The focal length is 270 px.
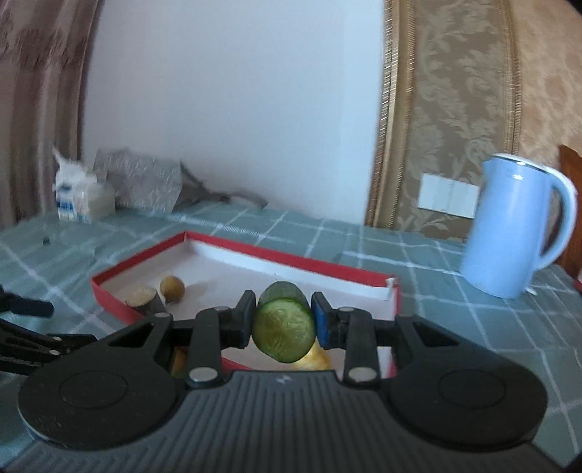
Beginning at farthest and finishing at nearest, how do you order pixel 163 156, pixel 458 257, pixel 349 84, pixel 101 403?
pixel 163 156 → pixel 349 84 → pixel 458 257 → pixel 101 403

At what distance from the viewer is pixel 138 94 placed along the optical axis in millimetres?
844

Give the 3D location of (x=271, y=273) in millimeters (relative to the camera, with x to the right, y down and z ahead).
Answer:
(-15, 59, 368)

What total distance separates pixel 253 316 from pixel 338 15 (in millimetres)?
859

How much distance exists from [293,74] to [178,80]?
408 millimetres

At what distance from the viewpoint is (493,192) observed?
1.182 ft

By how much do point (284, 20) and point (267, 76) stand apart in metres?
0.20

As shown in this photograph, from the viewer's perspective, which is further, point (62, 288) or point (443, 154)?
point (443, 154)

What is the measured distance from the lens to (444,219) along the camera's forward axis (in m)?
0.63

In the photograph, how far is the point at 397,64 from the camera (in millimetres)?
543

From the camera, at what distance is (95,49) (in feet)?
2.73

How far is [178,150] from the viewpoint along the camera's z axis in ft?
2.85

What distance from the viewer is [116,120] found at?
0.90 m

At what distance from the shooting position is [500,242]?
34.4 cm

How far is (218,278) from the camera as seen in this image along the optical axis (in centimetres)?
35.0

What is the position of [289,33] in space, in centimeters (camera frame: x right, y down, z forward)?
(2.1, -59.6, 66.3)

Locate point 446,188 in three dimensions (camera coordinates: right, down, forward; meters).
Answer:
(0.426, -0.110, 0.609)

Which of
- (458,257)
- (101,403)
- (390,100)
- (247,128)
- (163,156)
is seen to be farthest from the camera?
(163,156)

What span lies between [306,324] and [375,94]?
0.74 metres

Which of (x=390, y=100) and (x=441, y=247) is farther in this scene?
(x=390, y=100)

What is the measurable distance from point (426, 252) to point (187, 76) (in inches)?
35.03

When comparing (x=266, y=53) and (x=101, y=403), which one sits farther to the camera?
(x=266, y=53)

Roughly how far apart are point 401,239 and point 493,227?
22.9 centimetres
